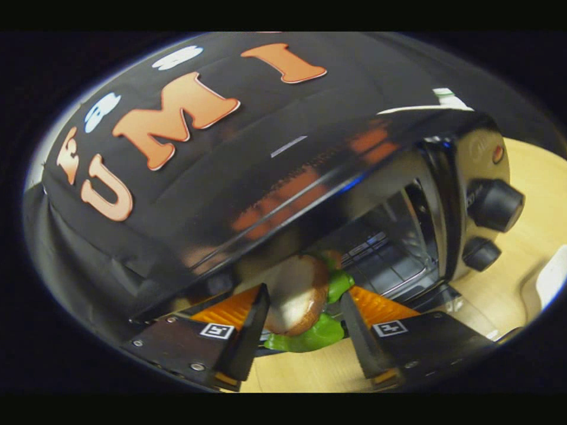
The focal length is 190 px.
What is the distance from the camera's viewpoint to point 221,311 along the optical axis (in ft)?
0.305

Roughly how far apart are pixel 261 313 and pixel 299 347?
4.4cm

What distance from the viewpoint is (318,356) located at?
0.539 feet

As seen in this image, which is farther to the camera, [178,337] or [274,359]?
[274,359]

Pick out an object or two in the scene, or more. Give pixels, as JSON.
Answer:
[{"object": "toaster oven", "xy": [333, 177]}, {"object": "burger", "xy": [295, 293]}]

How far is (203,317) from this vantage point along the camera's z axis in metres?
0.085

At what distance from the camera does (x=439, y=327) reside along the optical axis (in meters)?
0.048

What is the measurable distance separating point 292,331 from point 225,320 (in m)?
0.047

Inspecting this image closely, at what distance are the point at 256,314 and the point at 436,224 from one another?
4.43 inches

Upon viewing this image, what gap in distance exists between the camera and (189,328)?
6.6cm

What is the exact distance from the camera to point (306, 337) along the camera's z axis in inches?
4.13

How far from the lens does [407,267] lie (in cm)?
15.9

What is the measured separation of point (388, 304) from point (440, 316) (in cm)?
3.3

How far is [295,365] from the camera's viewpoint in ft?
0.559

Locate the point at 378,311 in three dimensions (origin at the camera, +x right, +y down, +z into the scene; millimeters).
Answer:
(49, 61, 81)

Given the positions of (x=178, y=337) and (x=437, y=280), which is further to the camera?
(x=437, y=280)

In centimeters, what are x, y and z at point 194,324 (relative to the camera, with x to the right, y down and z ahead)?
(-4.4, 6.0, 7.0)

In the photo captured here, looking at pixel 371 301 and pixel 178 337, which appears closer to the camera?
pixel 178 337
